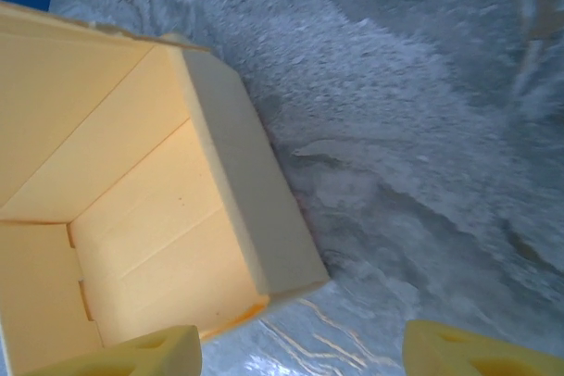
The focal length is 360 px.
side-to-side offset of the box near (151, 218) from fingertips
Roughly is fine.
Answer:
Left by 0.07 metres.
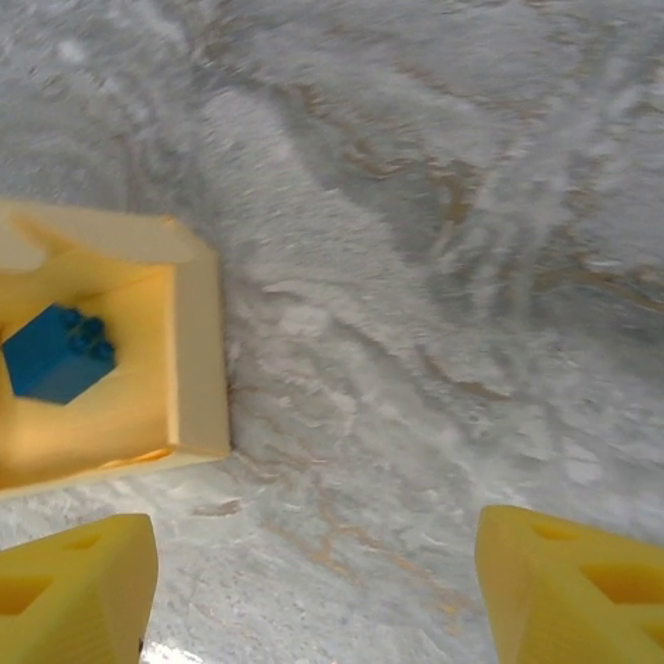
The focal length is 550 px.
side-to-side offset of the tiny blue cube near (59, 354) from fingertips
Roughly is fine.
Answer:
Left by 0.12 metres.
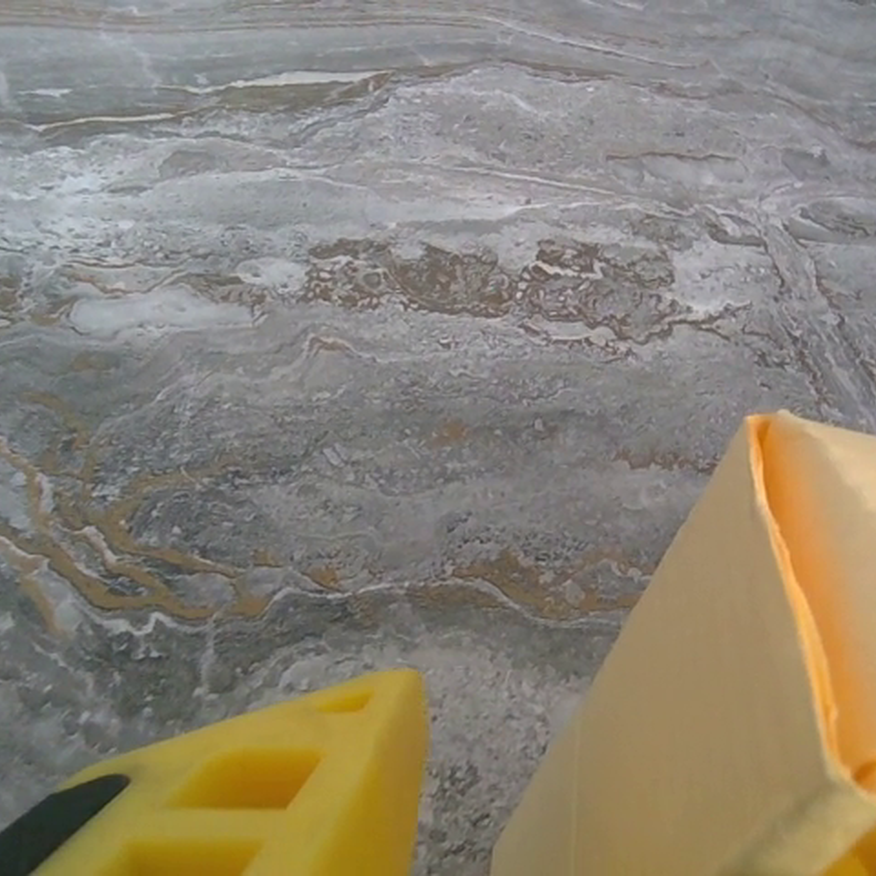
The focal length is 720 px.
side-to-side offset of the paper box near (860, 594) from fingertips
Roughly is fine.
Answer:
Right by 0.03 metres.
